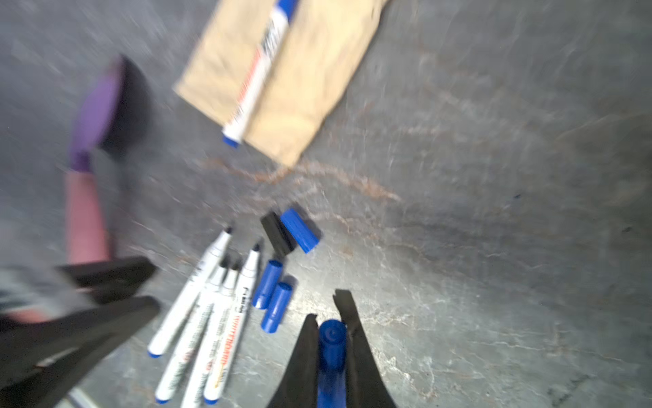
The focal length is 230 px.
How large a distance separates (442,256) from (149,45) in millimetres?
317

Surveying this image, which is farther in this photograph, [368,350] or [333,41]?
[333,41]

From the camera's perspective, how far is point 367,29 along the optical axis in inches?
6.67

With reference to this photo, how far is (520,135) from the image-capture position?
0.527ft

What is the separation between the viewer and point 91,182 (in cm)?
20.2

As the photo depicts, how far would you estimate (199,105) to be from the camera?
20.0cm

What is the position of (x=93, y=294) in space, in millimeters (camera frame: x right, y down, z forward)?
(-96, 37, 93)

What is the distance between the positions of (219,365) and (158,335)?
0.062 metres

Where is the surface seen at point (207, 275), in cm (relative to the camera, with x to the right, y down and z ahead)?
(-10.1, 6.1, 18.9)

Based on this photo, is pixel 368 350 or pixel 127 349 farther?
pixel 127 349

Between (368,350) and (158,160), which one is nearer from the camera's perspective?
(368,350)

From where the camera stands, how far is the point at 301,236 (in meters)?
0.174

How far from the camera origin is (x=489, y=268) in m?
0.161

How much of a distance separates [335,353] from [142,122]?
0.848 ft

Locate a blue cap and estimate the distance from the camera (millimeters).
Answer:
(331, 346), 76 millimeters

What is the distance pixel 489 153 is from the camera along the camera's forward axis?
164 mm

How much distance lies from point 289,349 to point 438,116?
20.7cm

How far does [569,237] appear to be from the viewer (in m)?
0.153
